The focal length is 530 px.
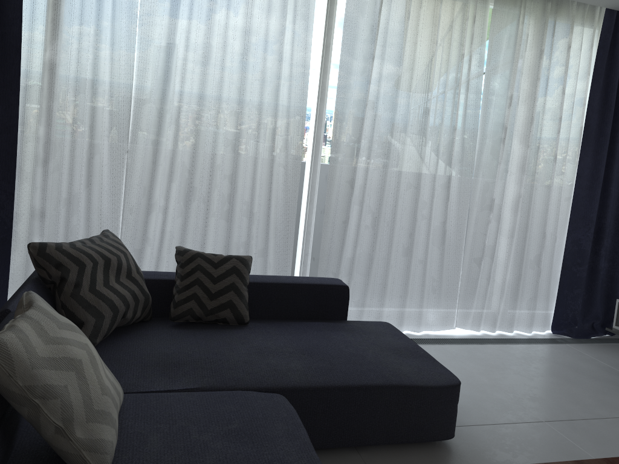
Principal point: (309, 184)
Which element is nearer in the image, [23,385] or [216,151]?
[23,385]

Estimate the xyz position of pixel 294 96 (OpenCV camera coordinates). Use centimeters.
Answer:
(-10, -58, 356)

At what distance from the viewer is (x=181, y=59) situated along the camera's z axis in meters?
3.34

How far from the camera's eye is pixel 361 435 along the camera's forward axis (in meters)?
2.22

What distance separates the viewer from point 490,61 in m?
3.87

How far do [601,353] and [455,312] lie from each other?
107 cm

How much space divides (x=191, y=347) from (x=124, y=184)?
1.36 m

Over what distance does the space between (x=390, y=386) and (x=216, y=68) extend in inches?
85.9

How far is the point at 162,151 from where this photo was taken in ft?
11.0

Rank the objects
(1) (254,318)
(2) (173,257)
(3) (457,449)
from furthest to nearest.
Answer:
(2) (173,257) > (1) (254,318) > (3) (457,449)

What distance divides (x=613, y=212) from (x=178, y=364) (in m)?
3.70

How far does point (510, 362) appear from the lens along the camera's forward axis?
3508 mm

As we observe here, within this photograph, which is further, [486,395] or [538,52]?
[538,52]

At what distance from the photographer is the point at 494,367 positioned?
339 centimetres

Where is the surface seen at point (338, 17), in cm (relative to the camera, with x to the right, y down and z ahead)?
(20, -117, 376)

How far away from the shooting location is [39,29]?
3114 mm

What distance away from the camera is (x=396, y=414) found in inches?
88.9

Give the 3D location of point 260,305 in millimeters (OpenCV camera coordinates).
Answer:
(-270, 663, 2924)

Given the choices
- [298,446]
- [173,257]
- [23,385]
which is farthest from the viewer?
[173,257]

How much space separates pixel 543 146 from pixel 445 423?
252 centimetres

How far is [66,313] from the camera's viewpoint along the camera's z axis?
2.19 meters

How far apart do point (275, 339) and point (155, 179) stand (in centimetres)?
135

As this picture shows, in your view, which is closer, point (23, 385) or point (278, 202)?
point (23, 385)
